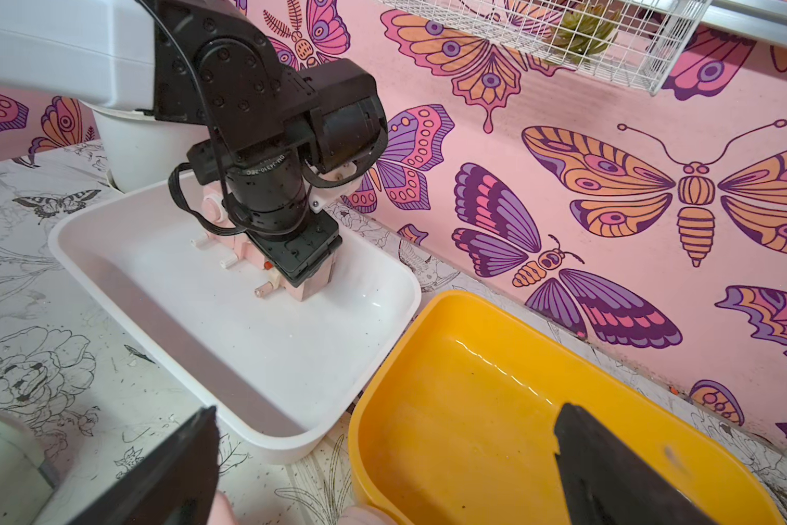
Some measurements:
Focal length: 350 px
Q1. Test item: indicate whether the yellow tray at pixel (468, 392) is located left or right of the gripper.
A) right
B) left
A1. A

Q2. How far left or right should I steer the arm to line up with the white tray at pixel (280, 359)?
A) 12 cm right
B) 12 cm left
A2. B

